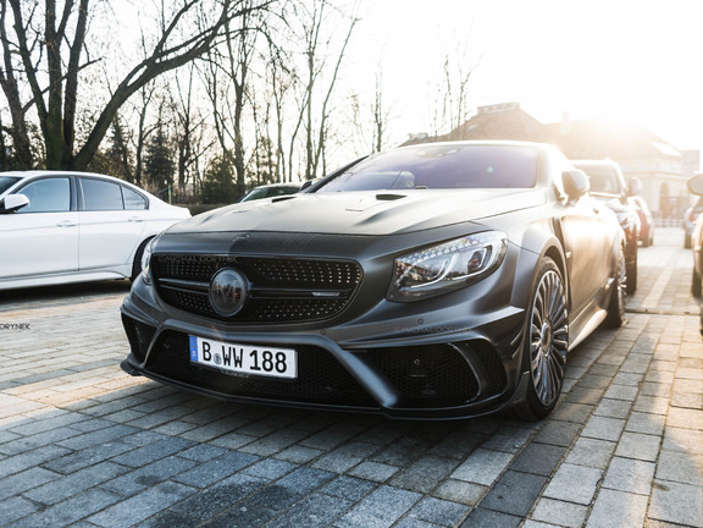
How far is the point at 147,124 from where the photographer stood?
36229 millimetres

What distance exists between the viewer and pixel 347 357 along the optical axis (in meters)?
2.62

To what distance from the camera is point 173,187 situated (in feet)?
142

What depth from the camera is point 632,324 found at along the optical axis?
5968 millimetres

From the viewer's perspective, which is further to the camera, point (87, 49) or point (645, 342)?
point (87, 49)

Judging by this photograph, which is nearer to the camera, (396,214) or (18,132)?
(396,214)

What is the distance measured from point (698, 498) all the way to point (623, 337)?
3.15 metres

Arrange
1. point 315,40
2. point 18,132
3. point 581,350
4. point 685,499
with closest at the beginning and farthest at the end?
point 685,499, point 581,350, point 18,132, point 315,40

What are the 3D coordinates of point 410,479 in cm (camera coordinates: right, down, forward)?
(22, 81, 248)

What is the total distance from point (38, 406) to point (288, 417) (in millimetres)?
1333

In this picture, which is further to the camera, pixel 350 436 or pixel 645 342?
pixel 645 342

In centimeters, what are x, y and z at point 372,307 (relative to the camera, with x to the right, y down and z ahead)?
(9, 17, 263)

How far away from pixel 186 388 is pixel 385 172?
1.98 m

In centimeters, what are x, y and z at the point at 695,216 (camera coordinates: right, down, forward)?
(867, -119, 1663)

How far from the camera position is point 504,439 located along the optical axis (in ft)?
9.59

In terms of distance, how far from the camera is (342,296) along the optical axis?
269 centimetres

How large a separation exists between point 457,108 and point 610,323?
2273cm

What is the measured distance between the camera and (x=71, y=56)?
14.9 meters

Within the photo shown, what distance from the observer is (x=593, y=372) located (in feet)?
13.6

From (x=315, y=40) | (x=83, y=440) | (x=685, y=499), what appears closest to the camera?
(x=685, y=499)

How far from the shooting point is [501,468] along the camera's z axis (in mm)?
2584

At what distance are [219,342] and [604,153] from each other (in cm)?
6747

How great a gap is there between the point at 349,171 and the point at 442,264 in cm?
211
